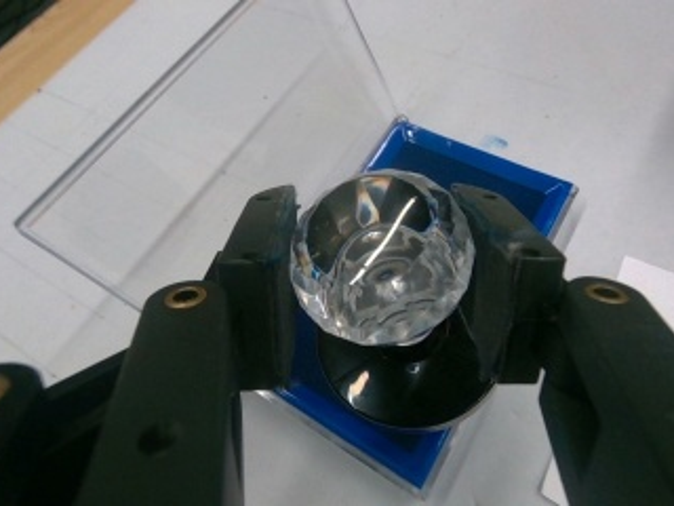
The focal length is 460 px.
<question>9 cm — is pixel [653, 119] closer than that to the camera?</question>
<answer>no</answer>
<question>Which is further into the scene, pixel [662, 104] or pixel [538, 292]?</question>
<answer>pixel [662, 104]</answer>
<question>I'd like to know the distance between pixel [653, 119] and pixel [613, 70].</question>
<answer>3.6 cm</answer>
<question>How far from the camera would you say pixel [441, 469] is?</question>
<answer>15.2 cm</answer>
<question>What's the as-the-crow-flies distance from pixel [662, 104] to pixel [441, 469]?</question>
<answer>20.1 cm</answer>
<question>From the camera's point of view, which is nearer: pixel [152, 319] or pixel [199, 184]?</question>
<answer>pixel [152, 319]</answer>
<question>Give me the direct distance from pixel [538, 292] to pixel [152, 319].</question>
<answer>6.3 cm</answer>
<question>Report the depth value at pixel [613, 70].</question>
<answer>23.0 cm</answer>
